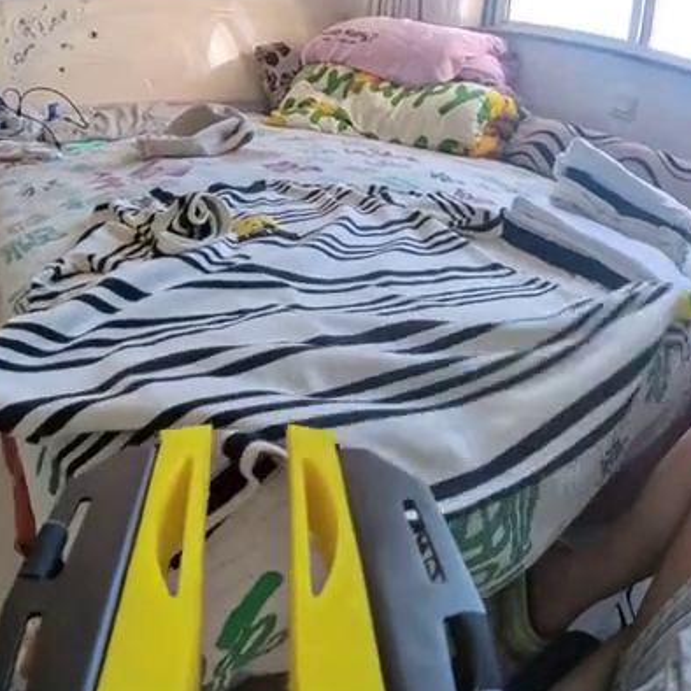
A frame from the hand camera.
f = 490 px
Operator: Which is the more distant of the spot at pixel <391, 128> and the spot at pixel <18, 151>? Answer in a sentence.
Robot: Comparing the spot at pixel <391, 128> with the spot at pixel <18, 151>, the object at greater depth is the spot at pixel <391, 128>.
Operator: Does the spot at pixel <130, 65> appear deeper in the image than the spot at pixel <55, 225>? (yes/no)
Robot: yes
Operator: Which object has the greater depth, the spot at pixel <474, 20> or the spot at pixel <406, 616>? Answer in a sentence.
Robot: Comparing the spot at pixel <406, 616> and the spot at pixel <474, 20>, the more distant object is the spot at pixel <474, 20>.
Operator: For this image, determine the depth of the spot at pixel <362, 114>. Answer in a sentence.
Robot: The scene depth at the spot at pixel <362, 114> is 6.1 feet.
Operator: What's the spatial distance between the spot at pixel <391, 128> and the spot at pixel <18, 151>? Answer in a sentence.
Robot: Taking depth into account, the spot at pixel <391, 128> and the spot at pixel <18, 151> are 4.2 feet apart.
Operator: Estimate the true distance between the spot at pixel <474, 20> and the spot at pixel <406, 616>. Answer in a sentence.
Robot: As the crow flies, the spot at pixel <474, 20> to the spot at pixel <406, 616> is 9.1 feet.
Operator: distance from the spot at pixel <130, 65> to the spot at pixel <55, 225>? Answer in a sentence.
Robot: From the spot at pixel <130, 65> to the spot at pixel <55, 225> it is 6.3 feet.
